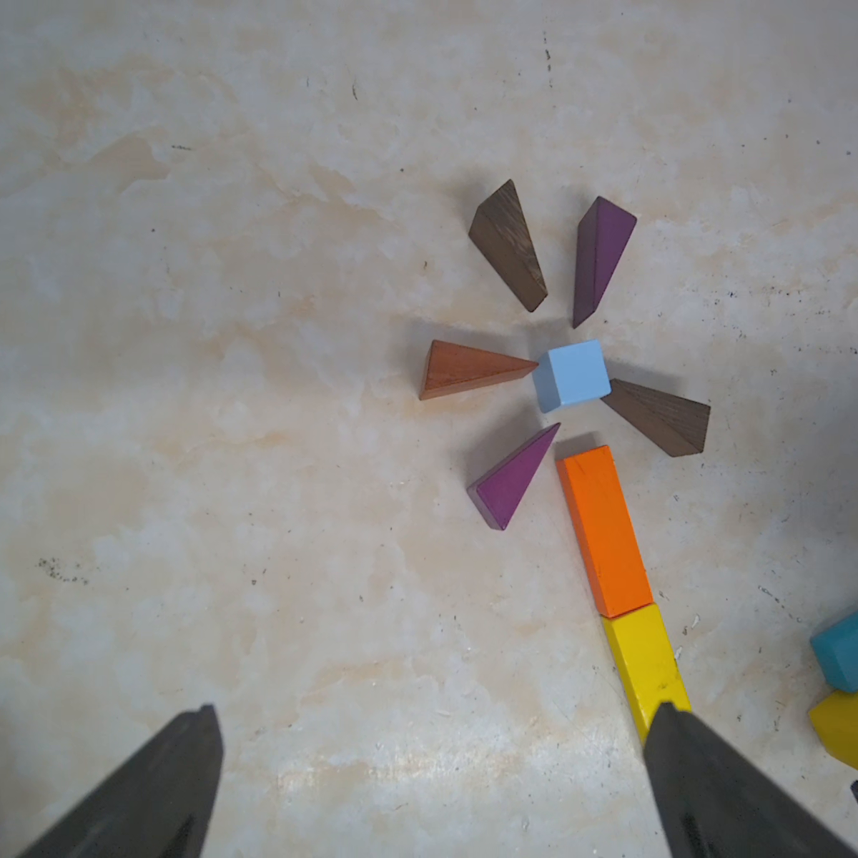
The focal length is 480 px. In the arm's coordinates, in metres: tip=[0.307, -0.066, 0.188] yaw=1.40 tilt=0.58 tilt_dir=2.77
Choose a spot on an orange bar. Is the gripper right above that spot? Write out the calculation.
Orange bar: at (615, 570)
Going straight down, the gripper lands at: (380, 585)
Offset right in the image ≈ 0.132 m
Offset up in the image ≈ 0.007 m
Image right, in the arm's axes = (cos(yaw), sin(yaw)) = (cos(1.40), sin(1.40)) = (0.170, 0.985)
Image up, in the arm's axes = (-sin(yaw), cos(yaw)) = (-0.985, 0.170)
Move = offset right · image right + offset up · image up = 0.132 · (0.170, 0.985) + 0.007 · (-0.985, 0.170) = (0.016, 0.131) m
Goal = tip + move = (0.307, -0.066) + (0.016, 0.131) = (0.323, 0.065) m
Length of the move = √(0.016² + 0.131²) = 0.132 m
Lined up (within 0.02 m)? 0.132 ≥ 0.02, so no
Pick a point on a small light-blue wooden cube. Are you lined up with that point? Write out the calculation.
Small light-blue wooden cube: at (573, 377)
Going straight down, the gripper lands at: (380, 585)
Offset right in the image ≈ 0.102 m
Offset up in the image ≈ 0.105 m
Image right, in the arm's axes = (cos(yaw), sin(yaw)) = (cos(1.40), sin(1.40)) = (0.170, 0.985)
Image up, in the arm's axes = (-sin(yaw), cos(yaw)) = (-0.985, 0.170)
Move = offset right · image right + offset up · image up = 0.102 · (0.170, 0.985) + 0.105 · (-0.985, 0.170) = (-0.086, 0.118) m
Goal = tip + move = (0.307, -0.066) + (-0.086, 0.118) = (0.221, 0.052) m
Length of the move = √((-0.086)² + 0.118²) = 0.146 m
Lined up (within 0.02 m)? 0.146 ≥ 0.02, so no
